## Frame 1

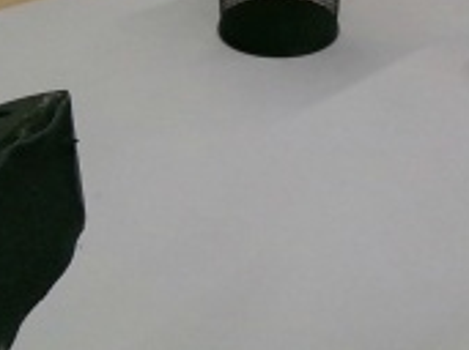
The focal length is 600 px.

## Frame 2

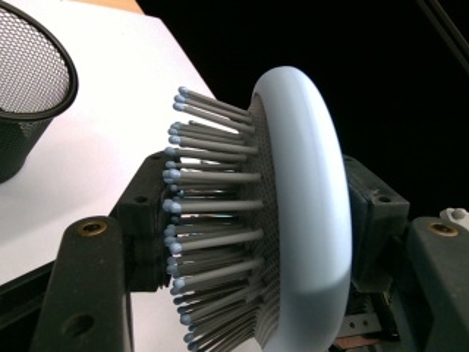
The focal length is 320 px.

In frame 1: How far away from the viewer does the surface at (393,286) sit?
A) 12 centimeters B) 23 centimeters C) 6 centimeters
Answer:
B
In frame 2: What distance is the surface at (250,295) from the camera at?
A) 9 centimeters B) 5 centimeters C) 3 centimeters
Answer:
A
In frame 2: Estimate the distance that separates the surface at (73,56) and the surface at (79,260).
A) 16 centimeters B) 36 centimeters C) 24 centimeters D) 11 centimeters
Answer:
B
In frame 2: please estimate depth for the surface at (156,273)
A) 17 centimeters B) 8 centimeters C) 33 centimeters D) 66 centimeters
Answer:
B
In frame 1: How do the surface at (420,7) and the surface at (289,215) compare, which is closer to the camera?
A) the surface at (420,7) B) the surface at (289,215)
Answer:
B
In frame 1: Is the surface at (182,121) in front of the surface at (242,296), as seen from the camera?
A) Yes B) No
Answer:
B
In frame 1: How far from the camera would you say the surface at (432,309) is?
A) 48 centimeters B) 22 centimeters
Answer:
B
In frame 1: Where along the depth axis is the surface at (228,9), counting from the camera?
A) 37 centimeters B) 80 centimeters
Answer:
A
